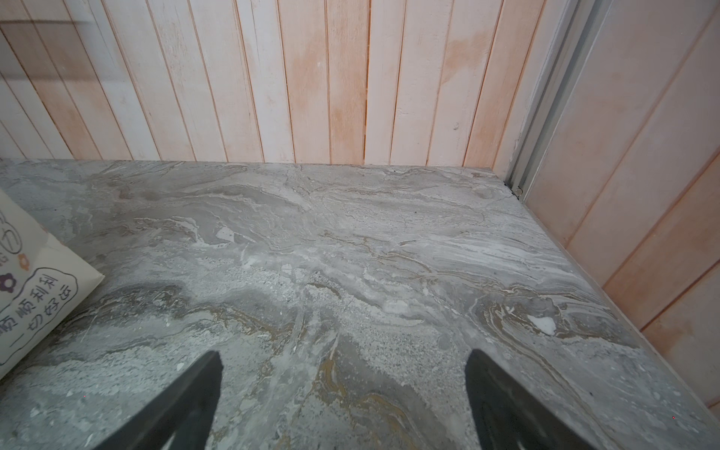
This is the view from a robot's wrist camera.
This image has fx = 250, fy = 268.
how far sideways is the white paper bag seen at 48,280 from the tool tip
0.257 meters left
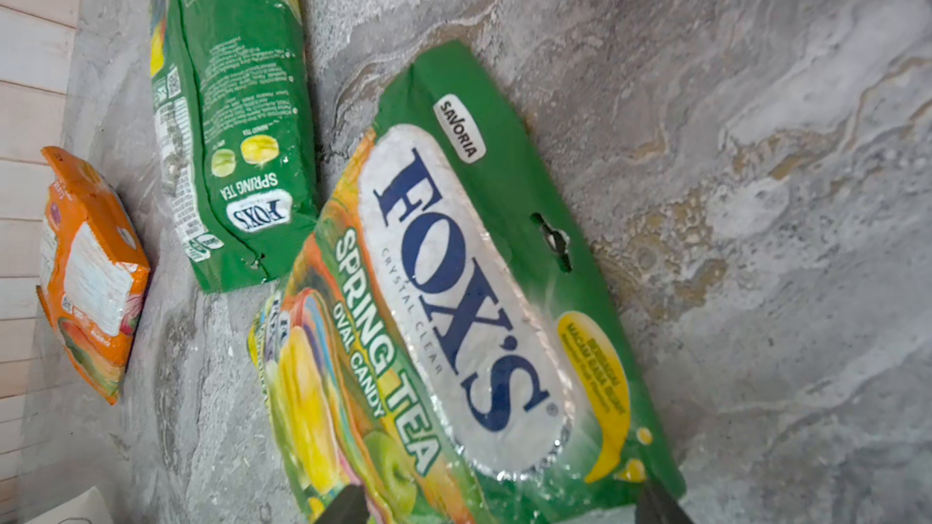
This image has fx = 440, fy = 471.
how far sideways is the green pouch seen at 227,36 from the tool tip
0.121 meters left
